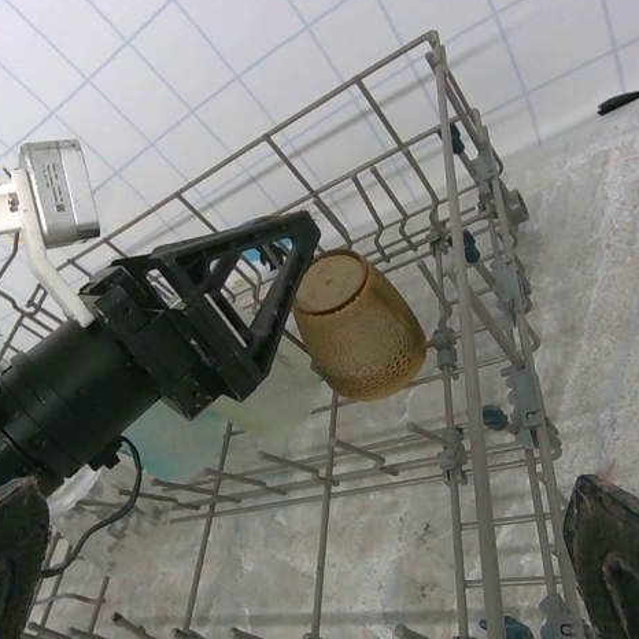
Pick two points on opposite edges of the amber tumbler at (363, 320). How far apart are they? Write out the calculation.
Physical size: about 6.6 cm
Edges: (312, 361), (398, 293)
Apparent size = sqrt((398 - 312)^2 + (361 - 293)^2) = 110 px
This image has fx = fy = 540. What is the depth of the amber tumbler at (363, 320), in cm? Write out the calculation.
Depth = focal length * physical size / apparent size = 540 * 6.6 / 110 = 32.4 cm
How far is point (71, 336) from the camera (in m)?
0.230
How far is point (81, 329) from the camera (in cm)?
23.2
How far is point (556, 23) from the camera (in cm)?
42.9
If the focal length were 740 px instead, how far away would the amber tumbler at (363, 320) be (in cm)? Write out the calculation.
Depth = focal length * physical size / apparent size = 740 * 6.6 / 110 = 44.4 cm
